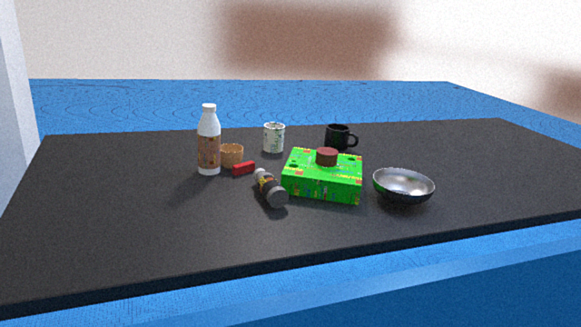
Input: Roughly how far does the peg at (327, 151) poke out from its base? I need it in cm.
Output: 3
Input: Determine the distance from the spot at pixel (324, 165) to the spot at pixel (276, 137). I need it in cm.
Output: 21
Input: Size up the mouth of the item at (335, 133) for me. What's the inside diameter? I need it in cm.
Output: 6
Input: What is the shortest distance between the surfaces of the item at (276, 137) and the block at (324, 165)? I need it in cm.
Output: 8
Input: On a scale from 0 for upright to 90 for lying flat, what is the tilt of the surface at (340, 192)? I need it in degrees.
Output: 0
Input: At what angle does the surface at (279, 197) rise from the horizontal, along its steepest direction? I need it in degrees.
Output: 90
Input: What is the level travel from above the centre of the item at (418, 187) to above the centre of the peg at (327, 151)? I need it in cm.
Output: 18
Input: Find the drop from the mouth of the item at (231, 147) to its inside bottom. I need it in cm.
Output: 4
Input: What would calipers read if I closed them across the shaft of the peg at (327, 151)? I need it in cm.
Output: 5
